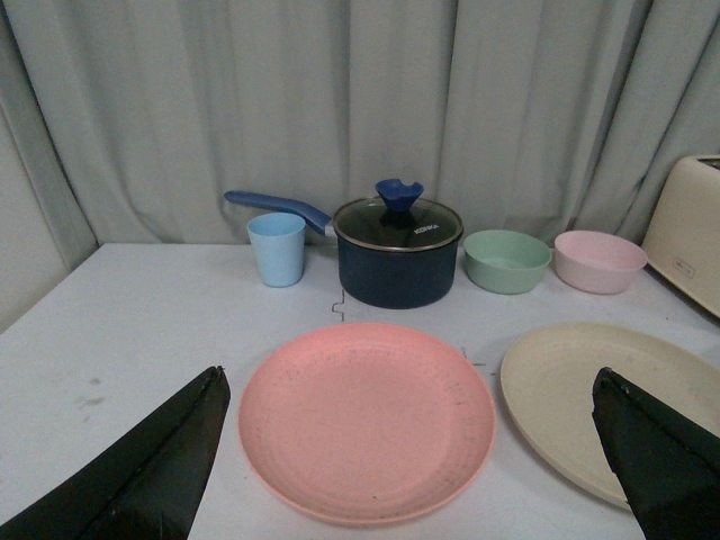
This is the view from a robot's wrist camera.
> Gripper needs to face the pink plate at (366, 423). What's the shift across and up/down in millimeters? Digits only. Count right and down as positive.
(-3, +259)
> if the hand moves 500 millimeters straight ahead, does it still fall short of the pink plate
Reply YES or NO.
NO.
